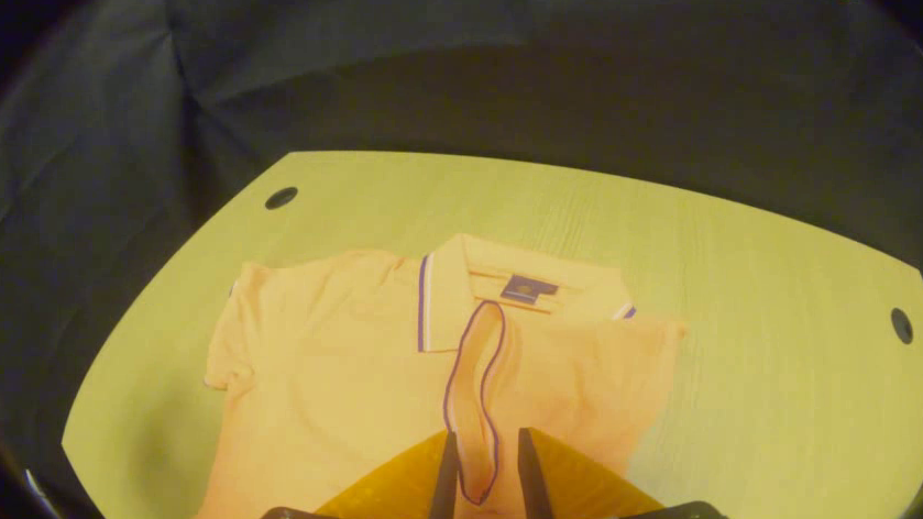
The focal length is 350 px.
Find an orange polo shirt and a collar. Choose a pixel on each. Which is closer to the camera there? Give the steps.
Orange polo shirt: at (486, 339), depth ~ 21.6 cm
Collar: at (467, 262), depth ~ 29.8 cm
Compare the depths: 21.6 < 29.8
Closer: orange polo shirt
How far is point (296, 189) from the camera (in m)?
0.45
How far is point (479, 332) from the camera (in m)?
0.22
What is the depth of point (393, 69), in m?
0.36
